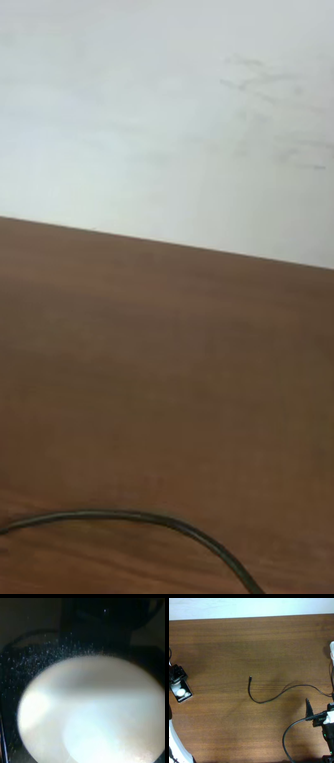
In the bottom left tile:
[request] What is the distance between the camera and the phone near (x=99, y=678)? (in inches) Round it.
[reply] 3 inches
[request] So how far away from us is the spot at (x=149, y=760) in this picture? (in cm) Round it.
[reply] 8 centimeters
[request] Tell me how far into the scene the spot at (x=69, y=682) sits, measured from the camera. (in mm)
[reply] 70 millimeters
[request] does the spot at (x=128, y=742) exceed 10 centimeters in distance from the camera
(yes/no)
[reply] no
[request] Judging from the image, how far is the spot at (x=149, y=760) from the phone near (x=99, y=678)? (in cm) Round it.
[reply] 4 centimeters
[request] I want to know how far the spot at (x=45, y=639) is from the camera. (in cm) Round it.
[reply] 7 centimeters
